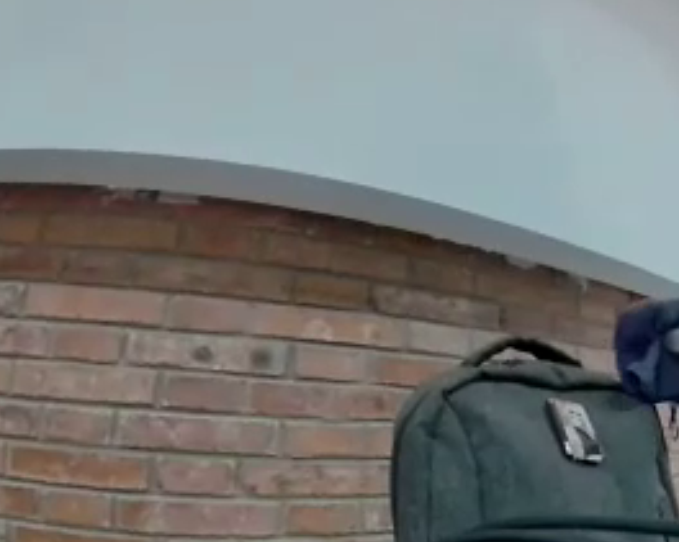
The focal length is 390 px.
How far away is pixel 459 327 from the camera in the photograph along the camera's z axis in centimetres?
64.0

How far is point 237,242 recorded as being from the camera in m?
0.643

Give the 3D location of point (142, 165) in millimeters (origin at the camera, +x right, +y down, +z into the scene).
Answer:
(-267, -149, 549)

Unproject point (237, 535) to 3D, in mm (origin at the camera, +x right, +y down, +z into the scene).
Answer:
(-166, 357, 478)

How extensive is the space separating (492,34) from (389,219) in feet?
1.378

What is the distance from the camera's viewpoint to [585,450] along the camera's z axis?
10.18 inches

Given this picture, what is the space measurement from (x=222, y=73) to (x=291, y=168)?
0.596ft

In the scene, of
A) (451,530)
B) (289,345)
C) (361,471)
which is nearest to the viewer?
(451,530)

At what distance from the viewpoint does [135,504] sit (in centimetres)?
48.2

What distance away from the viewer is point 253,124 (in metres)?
0.547

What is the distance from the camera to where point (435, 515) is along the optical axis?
0.733 feet

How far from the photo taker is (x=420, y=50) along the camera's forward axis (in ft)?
2.067

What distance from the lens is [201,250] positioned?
63.2 cm

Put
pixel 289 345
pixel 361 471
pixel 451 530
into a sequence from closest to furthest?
pixel 451 530 < pixel 361 471 < pixel 289 345

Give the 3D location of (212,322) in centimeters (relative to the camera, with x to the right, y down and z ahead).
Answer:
(-19.0, 7.0, 59.3)

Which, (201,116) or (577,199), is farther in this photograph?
(577,199)

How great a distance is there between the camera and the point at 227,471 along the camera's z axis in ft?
1.685

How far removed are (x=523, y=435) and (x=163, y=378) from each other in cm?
49.6

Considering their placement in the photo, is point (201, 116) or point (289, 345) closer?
point (201, 116)

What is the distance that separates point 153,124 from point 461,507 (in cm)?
57.3

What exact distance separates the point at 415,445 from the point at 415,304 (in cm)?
39.2

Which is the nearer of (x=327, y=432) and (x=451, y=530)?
(x=451, y=530)

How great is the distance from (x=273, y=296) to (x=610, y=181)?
0.627 metres
